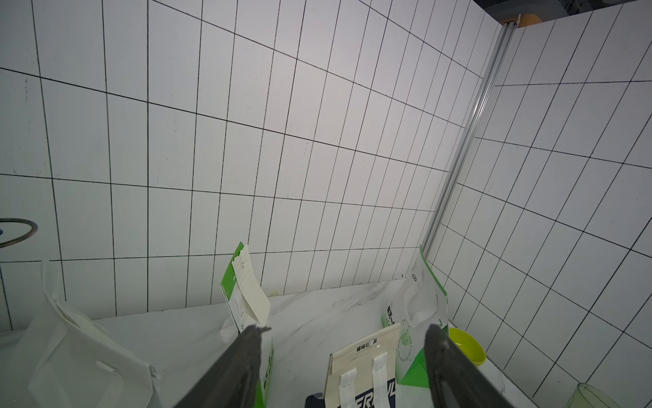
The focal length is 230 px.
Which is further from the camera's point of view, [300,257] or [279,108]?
[300,257]

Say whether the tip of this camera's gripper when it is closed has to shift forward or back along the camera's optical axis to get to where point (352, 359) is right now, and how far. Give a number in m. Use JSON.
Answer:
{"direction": "forward", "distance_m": 0.206}

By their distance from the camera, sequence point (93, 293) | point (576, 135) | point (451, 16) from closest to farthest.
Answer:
point (93, 293), point (576, 135), point (451, 16)

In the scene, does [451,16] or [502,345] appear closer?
[451,16]

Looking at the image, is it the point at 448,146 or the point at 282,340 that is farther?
the point at 448,146

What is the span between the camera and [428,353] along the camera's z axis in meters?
0.088

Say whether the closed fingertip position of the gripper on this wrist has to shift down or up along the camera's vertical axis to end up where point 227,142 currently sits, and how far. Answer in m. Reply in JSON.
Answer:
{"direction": "up", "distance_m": 0.183}

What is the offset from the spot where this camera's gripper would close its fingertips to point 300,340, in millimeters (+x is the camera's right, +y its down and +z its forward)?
(-95, 274, 489)

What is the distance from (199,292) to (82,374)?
0.374 metres

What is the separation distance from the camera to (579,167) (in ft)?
1.978

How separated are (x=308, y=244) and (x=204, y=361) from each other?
0.363 metres

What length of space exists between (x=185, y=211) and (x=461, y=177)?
90.5 cm

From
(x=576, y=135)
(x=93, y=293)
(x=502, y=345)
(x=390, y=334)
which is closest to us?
(x=390, y=334)

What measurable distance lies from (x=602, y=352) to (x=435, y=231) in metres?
0.522

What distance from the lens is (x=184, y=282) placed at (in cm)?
58.3

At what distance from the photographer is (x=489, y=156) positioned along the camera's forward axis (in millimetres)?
797

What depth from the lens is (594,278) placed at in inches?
22.54

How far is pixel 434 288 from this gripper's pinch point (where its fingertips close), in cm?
50.4

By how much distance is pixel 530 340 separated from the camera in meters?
0.675

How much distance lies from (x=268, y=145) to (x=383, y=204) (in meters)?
0.437

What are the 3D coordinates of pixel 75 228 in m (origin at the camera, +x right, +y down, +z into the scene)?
(-0.513, 0.043, 0.448)

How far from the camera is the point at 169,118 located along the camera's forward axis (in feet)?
1.494

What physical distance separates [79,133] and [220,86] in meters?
0.251

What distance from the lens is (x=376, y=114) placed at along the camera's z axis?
66.9 centimetres

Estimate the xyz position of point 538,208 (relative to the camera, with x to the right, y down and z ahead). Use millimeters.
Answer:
(591, 9, 675)

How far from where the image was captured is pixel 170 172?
1.602 ft

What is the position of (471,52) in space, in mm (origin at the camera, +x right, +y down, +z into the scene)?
(434, -464, 746)
